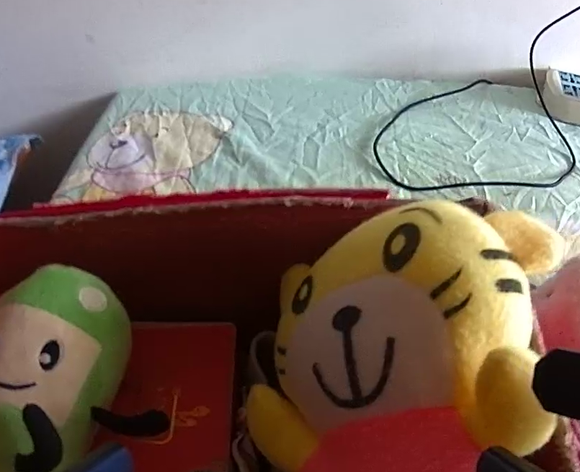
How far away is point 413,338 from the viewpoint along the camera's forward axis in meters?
0.184

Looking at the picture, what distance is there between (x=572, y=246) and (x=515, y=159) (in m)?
0.133

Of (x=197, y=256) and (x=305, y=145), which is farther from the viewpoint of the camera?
(x=305, y=145)

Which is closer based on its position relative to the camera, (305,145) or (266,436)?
(266,436)

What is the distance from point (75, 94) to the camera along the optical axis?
2.175ft

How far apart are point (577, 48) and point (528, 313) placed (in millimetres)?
568

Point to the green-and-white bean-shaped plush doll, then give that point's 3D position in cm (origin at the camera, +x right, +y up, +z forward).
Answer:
(41,366), at (-11.1, -5.4, 21.6)

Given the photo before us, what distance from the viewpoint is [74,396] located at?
219 mm

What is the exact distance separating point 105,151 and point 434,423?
0.467 meters

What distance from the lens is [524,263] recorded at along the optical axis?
192 millimetres

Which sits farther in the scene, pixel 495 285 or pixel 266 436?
pixel 266 436

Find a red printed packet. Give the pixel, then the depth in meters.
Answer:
(185, 453), 0.244 meters

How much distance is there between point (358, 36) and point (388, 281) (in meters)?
0.490

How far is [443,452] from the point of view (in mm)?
168

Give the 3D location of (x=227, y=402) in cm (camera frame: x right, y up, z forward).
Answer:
(-3.3, -8.4, 26.5)

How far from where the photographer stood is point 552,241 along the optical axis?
0.650ft

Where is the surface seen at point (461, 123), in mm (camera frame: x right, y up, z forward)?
(186, 128, 563)

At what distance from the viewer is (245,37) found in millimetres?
618

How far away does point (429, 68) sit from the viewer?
0.636 metres
